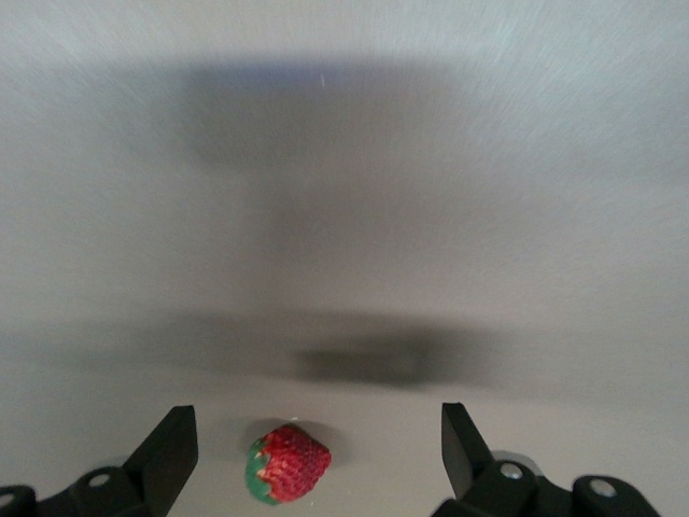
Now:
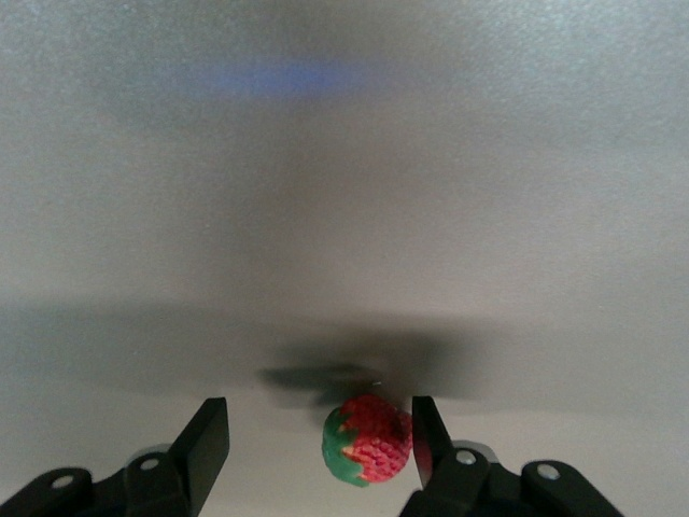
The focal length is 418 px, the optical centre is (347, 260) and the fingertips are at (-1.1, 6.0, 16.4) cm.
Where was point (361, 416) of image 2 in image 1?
[275, 445]
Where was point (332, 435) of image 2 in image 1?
[250, 460]
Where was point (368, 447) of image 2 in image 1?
[277, 470]
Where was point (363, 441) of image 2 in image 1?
[273, 465]
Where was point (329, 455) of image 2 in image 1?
[247, 476]
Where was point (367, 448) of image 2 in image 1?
[276, 471]
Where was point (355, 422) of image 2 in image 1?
[269, 450]
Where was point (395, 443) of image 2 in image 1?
[300, 467]
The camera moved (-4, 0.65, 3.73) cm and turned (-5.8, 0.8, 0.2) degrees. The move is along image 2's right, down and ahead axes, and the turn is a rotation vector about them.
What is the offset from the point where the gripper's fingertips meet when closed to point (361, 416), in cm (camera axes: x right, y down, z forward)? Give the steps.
Match in image 1: (275, 445)
Lens distortion: small
With the camera's turn undone = (275, 445) rotated by (5.8, -0.8, -0.2) degrees = (272, 397)
Parallax in x = 272 - 361 = -89 px
Pixels from centre = 272 - 347 = -75 px
Depth = (focal length × move right - pixels from centre × move ahead) / parallax = (418 × (-4) - (-75) × 3.73) / (-89) = (-1672 - (-279.75)) / (-89) = -1392.25 / (-89) = 15.6 cm
Right of the camera = (x - centre x) × depth / focal length = (361 - 347) × 15.6 / 418 = 0.5 cm
Down from the camera = (y - centre y) × depth / focal length = (416 - 260) × 15.6 / 418 = 5.8 cm
From the fingertips = (right, down, depth) - fingertips = (0.5, 5.8, 15.6) - (-1.1, 6.0, 16.4) = (1.6, -0.2, -0.8) cm
Between the fingers? yes
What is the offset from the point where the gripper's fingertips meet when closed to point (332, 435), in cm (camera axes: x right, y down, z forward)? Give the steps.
Match in image 1: (250, 460)
Lens distortion: small
With the camera's turn undone = (250, 460) rotated by (5.8, -0.8, -0.2) degrees = (249, 411)
Parallax in x = 249 - 332 = -83 px
Pixels from centre = 249 - 347 = -98 px
Depth = (focal length × move right - pixels from centre × move ahead) / parallax = (418 × (-4) - (-98) × 3.73) / (-83) = (-1672 - (-365.54)) / (-83) = -1306.46 / (-83) = 15.7 cm
Right of the camera = (x - centre x) × depth / focal length = (332 - 347) × 15.7 / 418 = -0.6 cm
Down from the camera = (y - centre y) × depth / focal length = (435 - 260) × 15.7 / 418 = 6.6 cm
From the fingertips = (right, down, depth) - fingertips = (-0.6, 6.6, 15.7) - (-1.1, 6.0, 16.4) = (0.5, 0.6, -0.7) cm
Between the fingers? yes
